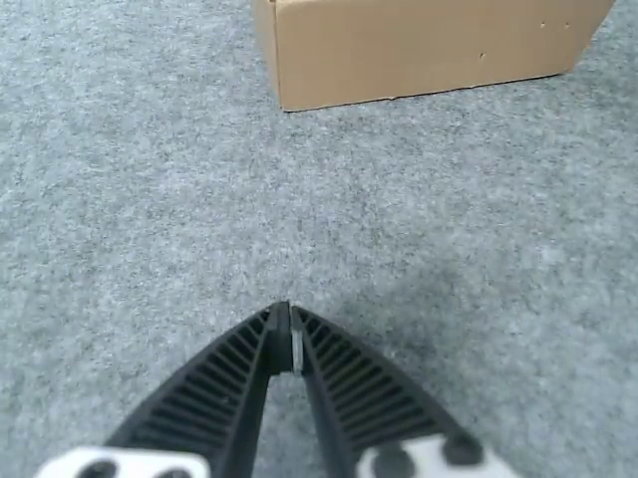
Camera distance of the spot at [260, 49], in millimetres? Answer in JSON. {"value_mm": 293}
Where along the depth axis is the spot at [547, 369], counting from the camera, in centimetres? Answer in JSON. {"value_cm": 18.5}
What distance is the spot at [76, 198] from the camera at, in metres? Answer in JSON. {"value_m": 0.225}
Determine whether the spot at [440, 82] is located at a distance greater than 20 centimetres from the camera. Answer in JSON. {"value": true}
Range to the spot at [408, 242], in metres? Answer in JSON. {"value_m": 0.216}
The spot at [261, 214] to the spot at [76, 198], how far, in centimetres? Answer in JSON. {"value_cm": 9.3}
